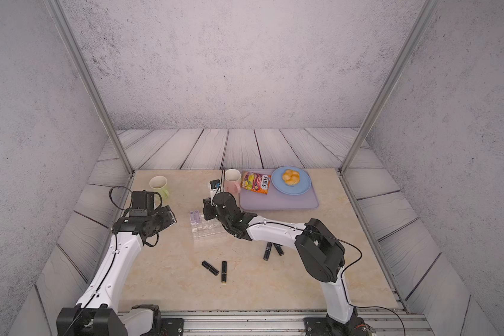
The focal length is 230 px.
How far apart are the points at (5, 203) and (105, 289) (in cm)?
37.5
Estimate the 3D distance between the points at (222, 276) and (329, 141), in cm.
82.9
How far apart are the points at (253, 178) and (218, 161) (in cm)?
21.9
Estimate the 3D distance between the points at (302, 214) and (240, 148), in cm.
44.9
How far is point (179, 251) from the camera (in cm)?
93.6
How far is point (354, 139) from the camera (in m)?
1.113
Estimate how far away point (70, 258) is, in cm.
79.3
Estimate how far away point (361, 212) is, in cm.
111.1
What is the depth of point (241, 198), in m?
1.104
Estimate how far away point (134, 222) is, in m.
0.566
